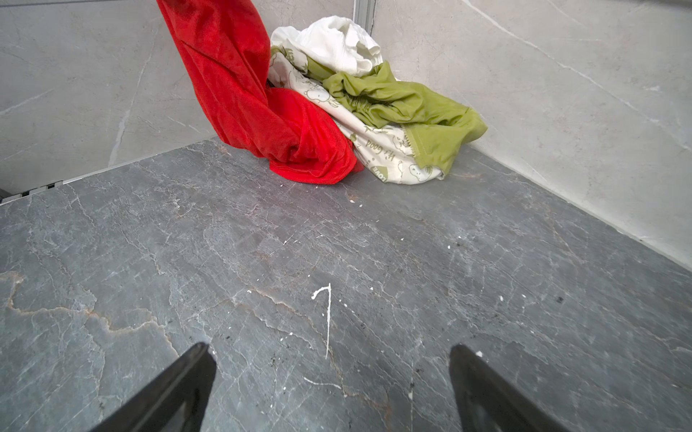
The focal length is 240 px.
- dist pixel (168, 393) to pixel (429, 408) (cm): 21
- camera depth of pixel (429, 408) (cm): 20
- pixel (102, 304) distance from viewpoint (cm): 24
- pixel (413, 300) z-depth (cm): 26
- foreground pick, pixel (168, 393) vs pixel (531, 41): pixel (168, 393)
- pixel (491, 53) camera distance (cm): 40
